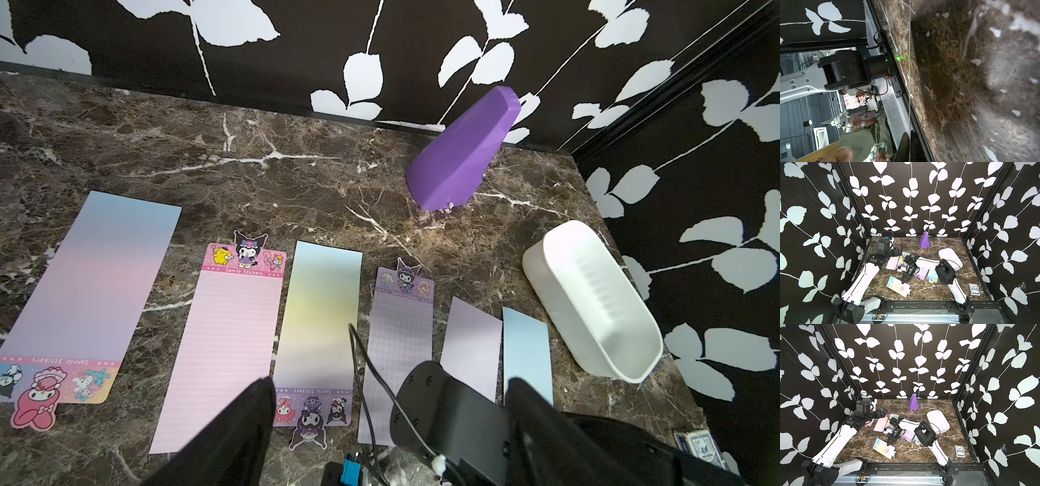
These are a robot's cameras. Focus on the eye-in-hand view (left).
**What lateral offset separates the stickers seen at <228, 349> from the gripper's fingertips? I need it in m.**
Left by 0.175 m.

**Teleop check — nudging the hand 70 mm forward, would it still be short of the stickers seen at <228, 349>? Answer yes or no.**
Yes.

